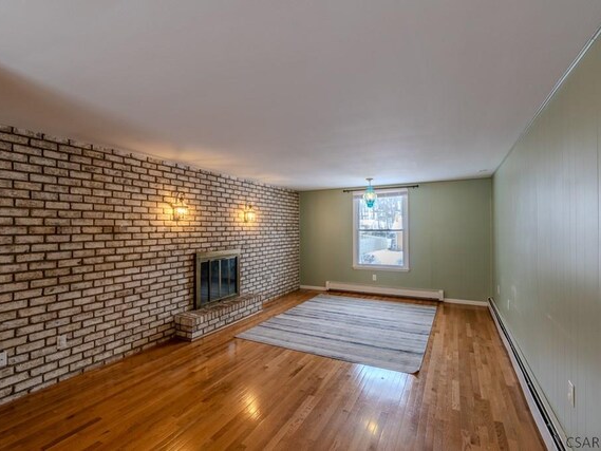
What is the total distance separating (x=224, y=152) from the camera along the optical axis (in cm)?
347

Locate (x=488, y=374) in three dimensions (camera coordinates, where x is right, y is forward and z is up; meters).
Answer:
(1.89, 2.97, -1.50)

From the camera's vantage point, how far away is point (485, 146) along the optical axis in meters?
3.29

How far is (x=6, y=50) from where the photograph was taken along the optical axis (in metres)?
1.45

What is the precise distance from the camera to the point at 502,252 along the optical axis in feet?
13.8

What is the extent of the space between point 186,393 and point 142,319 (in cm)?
137

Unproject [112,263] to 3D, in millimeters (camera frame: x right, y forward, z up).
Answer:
(-2128, 3289, -430)

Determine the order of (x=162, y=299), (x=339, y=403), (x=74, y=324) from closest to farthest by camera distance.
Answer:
(x=339, y=403)
(x=74, y=324)
(x=162, y=299)

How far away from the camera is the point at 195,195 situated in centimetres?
436

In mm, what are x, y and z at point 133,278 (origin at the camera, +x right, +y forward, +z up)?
(-2011, 3505, -636)

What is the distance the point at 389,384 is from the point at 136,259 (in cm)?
313

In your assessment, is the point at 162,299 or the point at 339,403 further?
the point at 162,299

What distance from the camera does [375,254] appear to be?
6.49 meters

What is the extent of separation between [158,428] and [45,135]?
2788 mm

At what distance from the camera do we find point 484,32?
4.44 ft

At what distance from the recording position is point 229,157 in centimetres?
373

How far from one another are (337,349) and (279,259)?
119 inches

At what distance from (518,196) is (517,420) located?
2.08 metres

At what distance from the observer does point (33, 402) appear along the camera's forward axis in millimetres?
2492

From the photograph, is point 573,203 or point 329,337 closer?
point 573,203

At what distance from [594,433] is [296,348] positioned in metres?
2.69

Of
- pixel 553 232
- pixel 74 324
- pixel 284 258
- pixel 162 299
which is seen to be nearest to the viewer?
pixel 553 232

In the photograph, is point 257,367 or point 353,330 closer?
point 257,367
